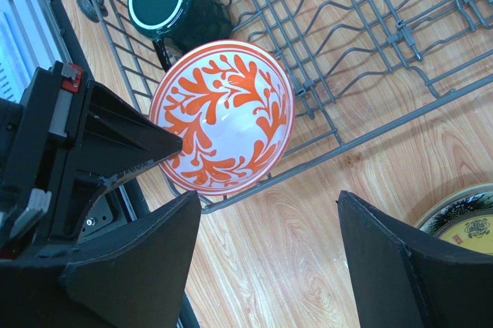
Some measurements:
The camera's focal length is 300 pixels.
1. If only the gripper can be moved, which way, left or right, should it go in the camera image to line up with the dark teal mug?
Left
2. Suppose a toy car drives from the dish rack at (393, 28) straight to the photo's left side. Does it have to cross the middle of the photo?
Yes
